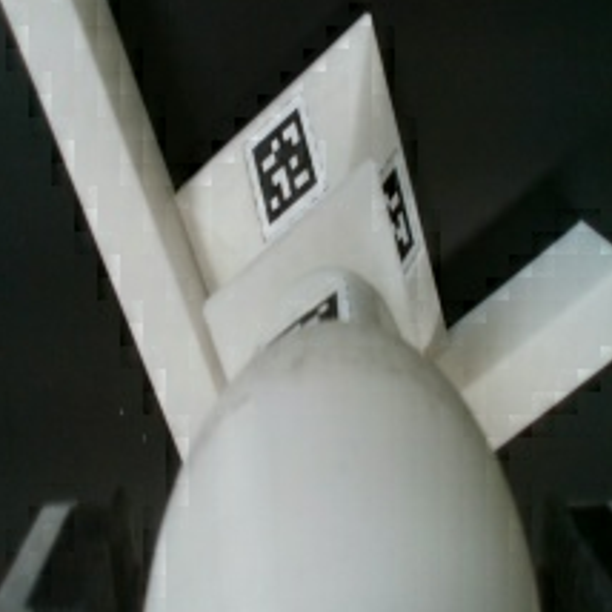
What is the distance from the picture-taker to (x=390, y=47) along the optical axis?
0.596 ft

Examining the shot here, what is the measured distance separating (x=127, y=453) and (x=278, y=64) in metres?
0.12

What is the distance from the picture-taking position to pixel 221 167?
181mm

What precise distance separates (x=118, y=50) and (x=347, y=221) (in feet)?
0.33

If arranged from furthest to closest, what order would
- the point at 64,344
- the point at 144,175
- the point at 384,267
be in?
the point at 64,344
the point at 144,175
the point at 384,267

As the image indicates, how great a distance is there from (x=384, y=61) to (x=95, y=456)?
165 mm

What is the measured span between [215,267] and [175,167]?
29 millimetres

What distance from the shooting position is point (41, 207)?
0.19 metres

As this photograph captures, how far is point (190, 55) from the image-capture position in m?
0.18

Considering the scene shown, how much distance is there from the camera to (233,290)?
14.1cm

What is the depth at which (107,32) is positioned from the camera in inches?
6.53

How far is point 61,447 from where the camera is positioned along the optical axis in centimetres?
21.2

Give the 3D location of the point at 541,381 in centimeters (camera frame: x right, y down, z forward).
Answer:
(9.2, 1.7, 17.7)

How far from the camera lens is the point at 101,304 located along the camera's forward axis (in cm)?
19.9

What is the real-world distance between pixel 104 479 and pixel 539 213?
211 millimetres

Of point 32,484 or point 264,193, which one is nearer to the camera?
point 264,193

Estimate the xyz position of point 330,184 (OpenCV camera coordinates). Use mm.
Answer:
(9, -26, 173)

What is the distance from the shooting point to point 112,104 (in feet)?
0.51

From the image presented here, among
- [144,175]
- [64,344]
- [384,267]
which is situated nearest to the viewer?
[384,267]

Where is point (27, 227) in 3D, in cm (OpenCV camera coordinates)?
(-11.7, -1.9, 19.0)

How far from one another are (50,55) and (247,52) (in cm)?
6.9

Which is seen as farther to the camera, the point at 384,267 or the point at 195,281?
the point at 195,281

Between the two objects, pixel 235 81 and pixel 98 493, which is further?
pixel 98 493
